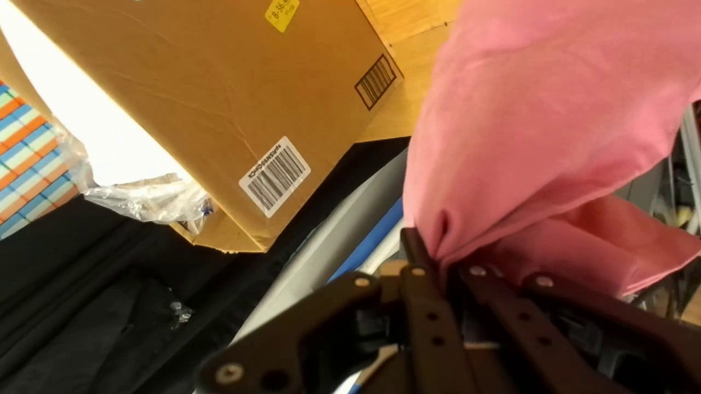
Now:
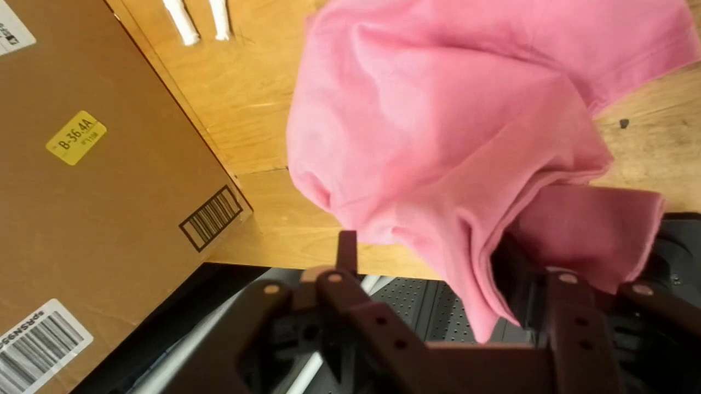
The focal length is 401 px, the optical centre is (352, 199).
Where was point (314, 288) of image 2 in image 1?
on the gripper
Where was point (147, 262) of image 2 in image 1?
[336, 115]
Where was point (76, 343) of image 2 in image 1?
[302, 172]
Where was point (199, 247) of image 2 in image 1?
[369, 106]
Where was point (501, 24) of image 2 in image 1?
out of view
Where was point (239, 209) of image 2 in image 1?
[393, 76]
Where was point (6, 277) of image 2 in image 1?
[256, 116]
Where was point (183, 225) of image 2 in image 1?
[356, 86]
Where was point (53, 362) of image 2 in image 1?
[290, 183]
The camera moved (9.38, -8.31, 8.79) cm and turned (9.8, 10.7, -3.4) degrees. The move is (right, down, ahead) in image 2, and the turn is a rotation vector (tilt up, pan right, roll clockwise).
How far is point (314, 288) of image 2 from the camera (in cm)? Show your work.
Match in image 1: it moves with the camera, so can't triangulate
Estimated depth ~ 12.3 cm
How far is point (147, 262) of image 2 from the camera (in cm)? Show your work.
Match in image 1: (336, 115)
Lens distortion: small
With the camera's turn undone = (336, 115) rotated by (-9.8, -10.7, 3.4) degrees = (264, 181)
Disparity in x = 264 - 147 = 117 px
Pixels from centre = 264 - 352 = -88 px
Depth = (focal length * move right - pixels from centre * move ahead) / disparity = (401 * 9.38 - (-88) * 8.79) / 117 = (3761.38 - (-773.52)) / 117 = 4534.9 / 117 = 38.8 cm
